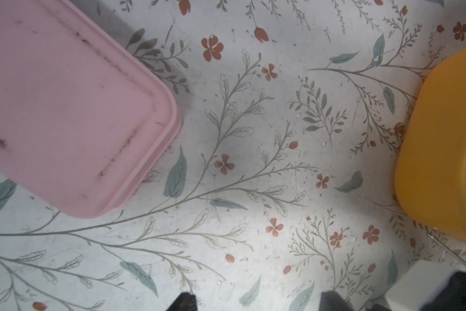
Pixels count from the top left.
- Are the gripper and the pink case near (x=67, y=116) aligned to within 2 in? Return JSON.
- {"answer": false}
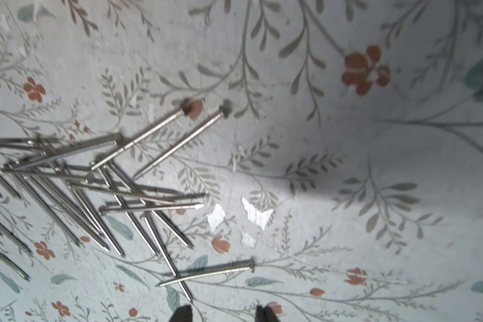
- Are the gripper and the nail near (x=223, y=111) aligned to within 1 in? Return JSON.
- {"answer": false}
